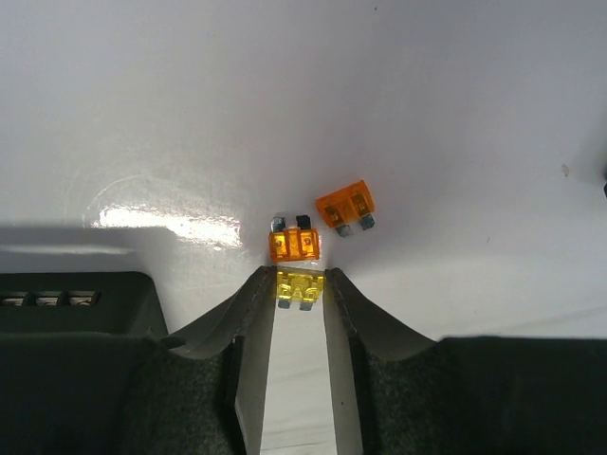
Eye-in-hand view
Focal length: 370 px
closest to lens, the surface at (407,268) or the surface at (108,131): the surface at (108,131)
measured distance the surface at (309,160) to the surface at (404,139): 32 mm
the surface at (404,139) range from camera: 121 mm
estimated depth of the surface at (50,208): 134 mm
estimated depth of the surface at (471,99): 114 mm
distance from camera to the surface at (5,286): 144 mm
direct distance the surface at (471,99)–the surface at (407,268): 67 mm
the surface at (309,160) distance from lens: 125 mm
